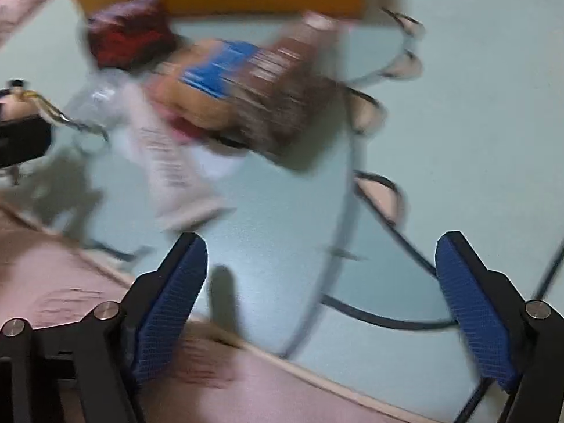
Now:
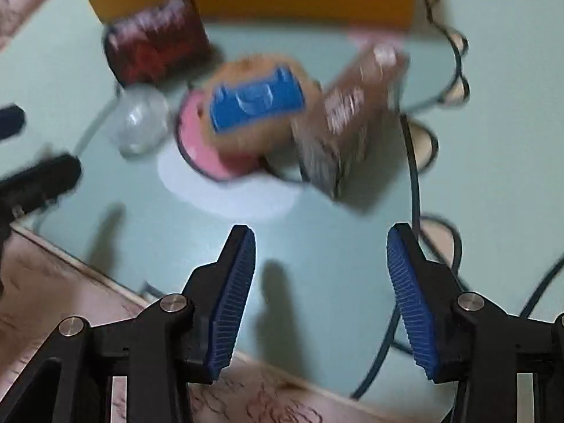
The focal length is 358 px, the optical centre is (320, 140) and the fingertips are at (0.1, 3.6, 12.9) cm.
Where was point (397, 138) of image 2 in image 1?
[337, 105]
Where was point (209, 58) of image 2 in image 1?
[175, 46]
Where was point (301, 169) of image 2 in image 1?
[243, 133]
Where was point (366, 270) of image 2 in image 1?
[302, 226]
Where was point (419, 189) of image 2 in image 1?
[358, 149]
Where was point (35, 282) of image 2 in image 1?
[0, 236]
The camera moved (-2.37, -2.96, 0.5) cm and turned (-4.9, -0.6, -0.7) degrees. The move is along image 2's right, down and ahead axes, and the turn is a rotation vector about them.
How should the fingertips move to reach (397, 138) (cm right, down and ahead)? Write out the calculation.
In image 1: (337, 105)
Lens distortion: small
Corrected for the turn = (337, 105) rotated by (4.9, 0.6, 0.7) degrees = (342, 74)
Disparity in y = 74 - 138 = -64 px
Pixels from centre = 74 - 140 = -66 px
Depth = (focal length × move down - pixels from centre × move ahead) / disparity = (358 × (-2.96) - (-66) × 0.5) / (-64) = (-1059.68 - (-33)) / (-64) = -1026.68 / (-64) = 16.0 cm
Right of the camera = (x - centre x) × depth / focal length = (397 - 320) × 16.0 / 358 = 3.4 cm
Down from the camera = (y - centre y) × depth / focal length = (138 - 140) × 16.0 / 358 = -0.1 cm
From the fingertips = (right, down, depth) - fingertips = (3.4, -0.1, 16.0) - (0.1, 3.6, 12.9) = (3.3, -3.7, 3.1) cm
Would closing now pinch that exact spot? no
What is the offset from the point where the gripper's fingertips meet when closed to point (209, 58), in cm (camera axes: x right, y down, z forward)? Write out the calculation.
In image 1: (175, 46)
Lens distortion: too large to triangulate
Depth ≈ 20.3 cm
Right of the camera ≈ -6.6 cm
Down from the camera ≈ -4.9 cm
From the fingertips = (right, down, depth) - fingertips = (-6.6, -4.9, 20.3) - (0.1, 3.6, 12.9) = (-6.7, -8.5, 7.4) cm
Would closing now pinch that exact spot? no
